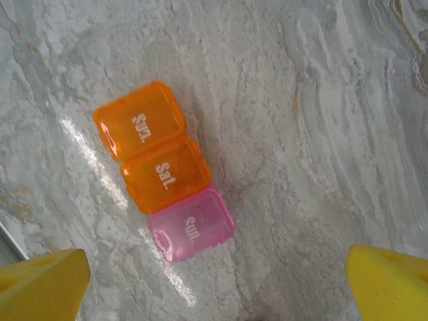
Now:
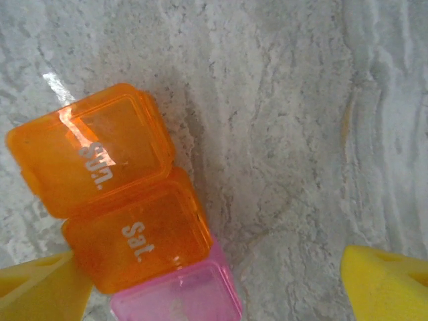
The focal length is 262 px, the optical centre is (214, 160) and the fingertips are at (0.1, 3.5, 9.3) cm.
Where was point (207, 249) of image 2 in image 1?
[208, 181]
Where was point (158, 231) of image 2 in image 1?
[177, 168]
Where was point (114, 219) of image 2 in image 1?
[151, 161]
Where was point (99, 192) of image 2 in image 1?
[143, 144]
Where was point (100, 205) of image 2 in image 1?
[143, 152]
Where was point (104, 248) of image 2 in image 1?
[145, 180]
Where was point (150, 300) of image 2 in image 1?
[174, 218]
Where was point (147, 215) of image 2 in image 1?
[171, 157]
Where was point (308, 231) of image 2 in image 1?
[281, 183]
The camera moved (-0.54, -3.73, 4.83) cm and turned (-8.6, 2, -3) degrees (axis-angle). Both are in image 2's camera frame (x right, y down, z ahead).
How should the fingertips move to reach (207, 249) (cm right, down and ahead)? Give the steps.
In image 1: (208, 181)
Lens distortion: small
With the camera's turn undone = (208, 181) rotated by (8.6, -2, 3) degrees = (199, 141)
Parallax in y = 141 - 249 = -108 px
Pixels from centre = 141 - 160 = -19 px
Depth = (focal length * move down - pixels from centre * move ahead) / parallax = (262 * (-3.73) - (-19) * 4.83) / (-108) = (-977.26 - (-91.77)) / (-108) = -885.49 / (-108) = 8.2 cm
Right of the camera = (x - centre x) * depth / focal length = (207 - 214) * 8.2 / 262 = -0.2 cm
Down from the camera = (y - centre y) * depth / focal length = (249 - 160) * 8.2 / 262 = 2.8 cm
Offset = (right, down, depth) - fingertips = (-0.2, 2.8, 8.2) - (0.1, 3.5, 9.3) = (-0.3, -0.7, -1.1) cm
Is that point where the fingertips would close? maybe
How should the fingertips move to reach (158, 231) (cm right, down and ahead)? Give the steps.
In image 1: (177, 168)
Lens distortion: small
With the camera's turn undone = (177, 168) rotated by (8.6, -2, 3) degrees = (168, 126)
Parallax in y = 126 - 231 = -105 px
Pixels from centre = 126 - 160 = -34 px
Depth = (focal length * move down - pixels from centre * move ahead) / parallax = (262 * (-3.73) - (-34) * 4.83) / (-105) = (-977.26 - (-164.22)) / (-105) = -813.04 / (-105) = 7.7 cm
Right of the camera = (x - centre x) * depth / focal length = (158 - 214) * 7.7 / 262 = -1.6 cm
Down from the camera = (y - centre y) * depth / focal length = (231 - 160) * 7.7 / 262 = 2.1 cm
Offset = (right, down, depth) - fingertips = (-1.6, 2.1, 7.7) - (0.1, 3.5, 9.3) = (-1.7, -1.4, -1.6) cm
Is that point where the fingertips would close? no
